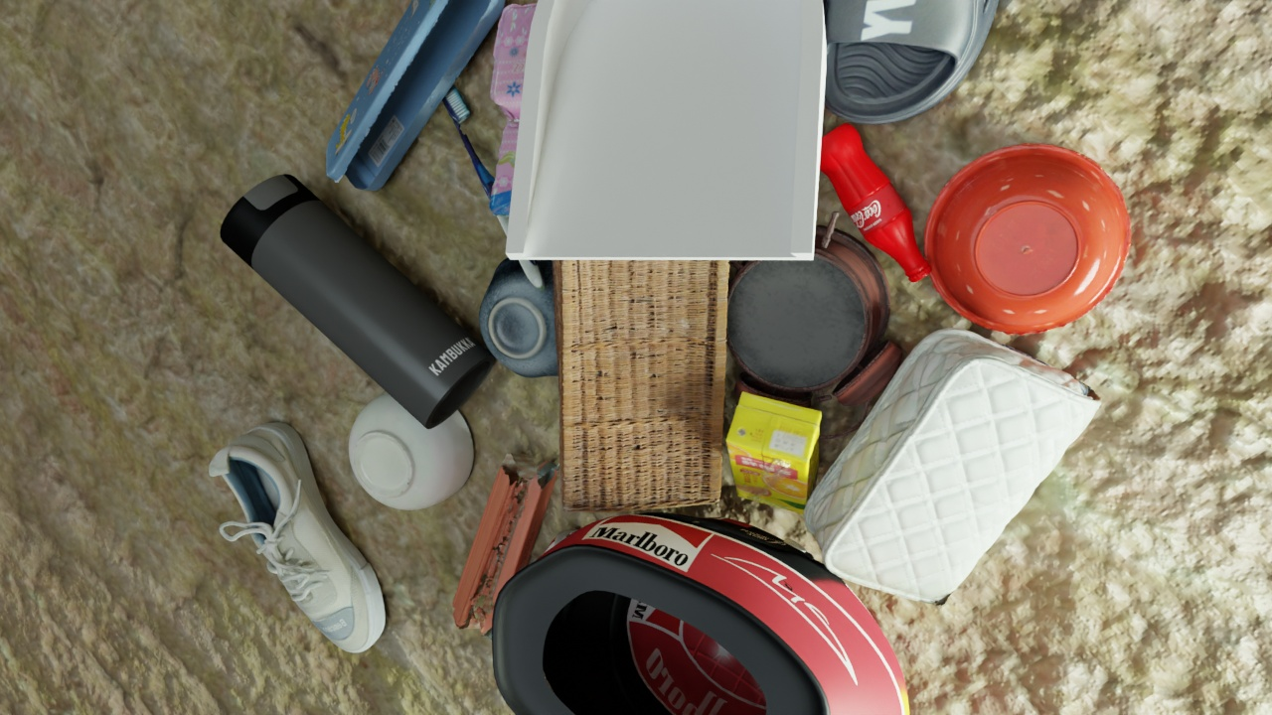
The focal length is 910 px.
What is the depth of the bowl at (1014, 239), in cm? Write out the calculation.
Opposite edges: (924, 239), (1130, 239)
Actual span parallel to the image plane ≈ 13.7 cm
Span in pixels = 1130 - 924 = 206 px
Distance = focal length · actual span / span in pixels = 910 · 13.7 / 206 = 60.5 cm
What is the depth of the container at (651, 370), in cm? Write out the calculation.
Opposite edges: (642, 260), (640, 510)
Actual span parallel to the image plane ≈ 18.3 cm
Span in pixels = √((642 - 640)² + (510 - 260)²) = 250 px
Distance = focal length · actual span / span in pixels = 910 · 18.3 / 250 = 66.6 cm
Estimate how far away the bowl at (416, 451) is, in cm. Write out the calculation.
Opposite edges: (348, 452), (475, 452)
Actual span parallel to the image plane ≈ 11.2 cm
Span in pixels = 475 - 348 = 127 px
Distance = focal length · actual span / span in pixels = 910 · 11.2 / 127 = 80.3 cm
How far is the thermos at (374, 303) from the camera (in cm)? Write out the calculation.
Opposite edges: (245, 194), (468, 398)
Actual span parallel to the image plane ≈ 25.6 cm
Span in pixels = √((468 - 245)² + (398 - 194)²) = 302 px
Distance = focal length · actual span / span in pixels = 910 · 25.6 / 302 = 77.1 cm
